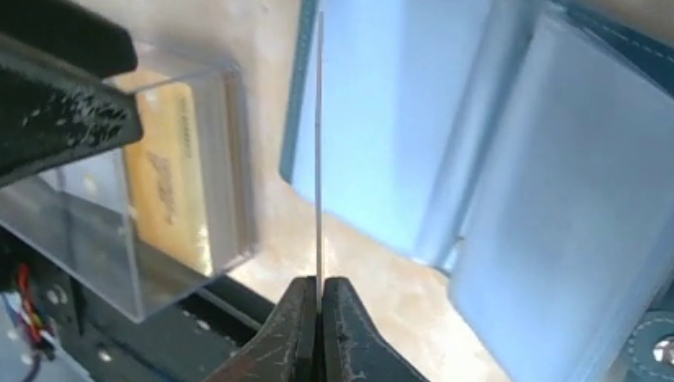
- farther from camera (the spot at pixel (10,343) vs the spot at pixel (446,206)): the spot at pixel (10,343)
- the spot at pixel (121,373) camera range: 46.4 cm
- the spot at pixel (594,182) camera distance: 16.6 cm
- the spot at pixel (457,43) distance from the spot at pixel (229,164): 13.1 cm
